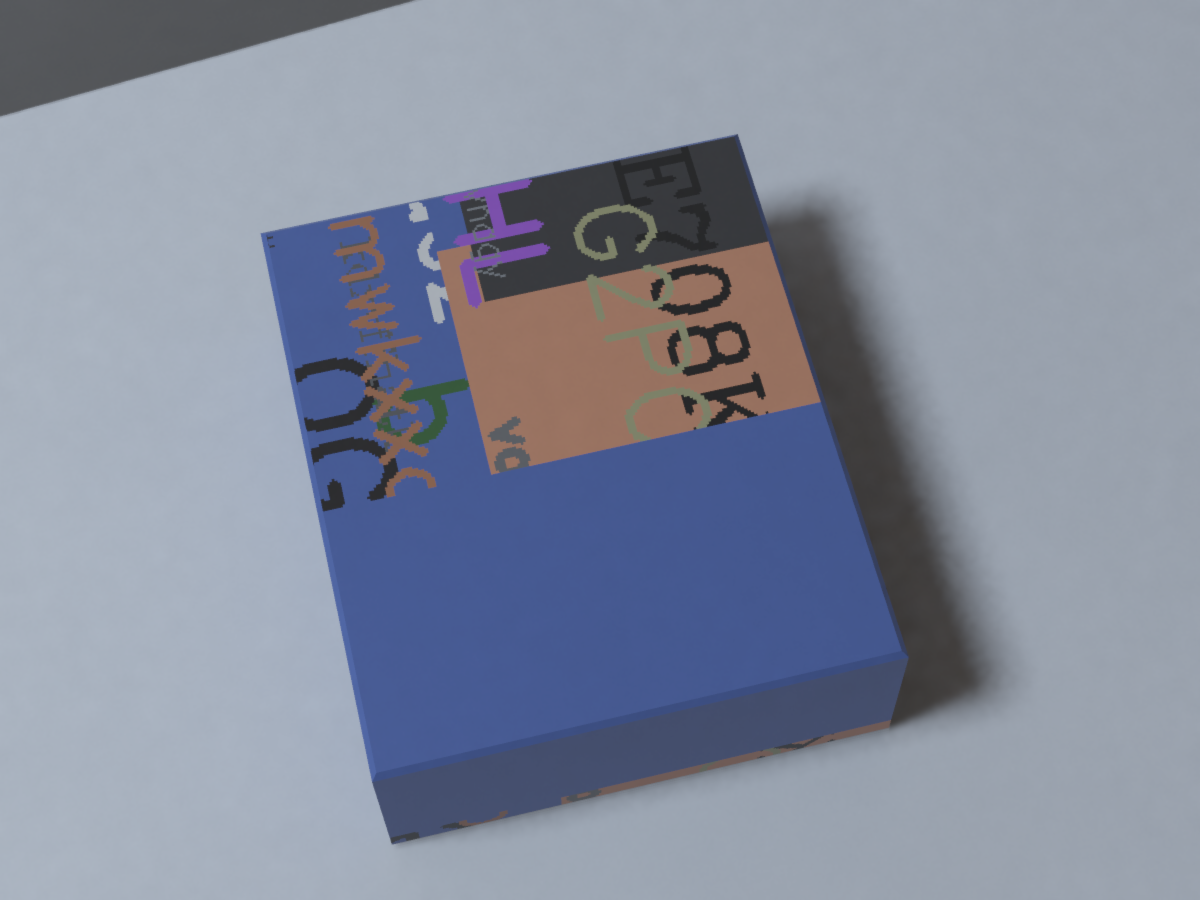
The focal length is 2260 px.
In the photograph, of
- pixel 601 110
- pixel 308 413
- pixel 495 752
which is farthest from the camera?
pixel 601 110

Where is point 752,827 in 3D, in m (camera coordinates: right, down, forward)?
(0.021, 0.052, 0.312)

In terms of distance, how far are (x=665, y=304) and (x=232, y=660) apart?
0.264 ft

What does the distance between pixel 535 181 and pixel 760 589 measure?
0.072m

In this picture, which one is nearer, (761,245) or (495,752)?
(495,752)

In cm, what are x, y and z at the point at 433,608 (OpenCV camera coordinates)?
(-2.2, 2.1, 29.7)

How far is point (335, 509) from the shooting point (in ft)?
0.997

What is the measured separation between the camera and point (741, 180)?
32.7 centimetres

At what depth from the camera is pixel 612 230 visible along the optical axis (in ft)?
1.062

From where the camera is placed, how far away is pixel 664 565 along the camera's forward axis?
0.299m

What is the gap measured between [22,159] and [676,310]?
117mm

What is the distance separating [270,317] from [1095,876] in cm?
14.9

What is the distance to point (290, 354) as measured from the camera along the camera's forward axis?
1.034 ft

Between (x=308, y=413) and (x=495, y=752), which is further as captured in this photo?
(x=308, y=413)

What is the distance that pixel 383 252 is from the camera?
322mm

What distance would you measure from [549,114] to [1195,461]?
11.6cm

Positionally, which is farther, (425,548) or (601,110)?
(601,110)

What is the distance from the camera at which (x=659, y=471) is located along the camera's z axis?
0.306m

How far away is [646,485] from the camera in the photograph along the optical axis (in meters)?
0.305

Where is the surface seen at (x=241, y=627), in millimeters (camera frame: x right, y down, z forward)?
(-52, 26, 326)

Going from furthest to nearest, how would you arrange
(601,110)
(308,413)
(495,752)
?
(601,110), (308,413), (495,752)

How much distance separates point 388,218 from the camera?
1.067ft

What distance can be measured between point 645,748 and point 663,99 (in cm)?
11.8
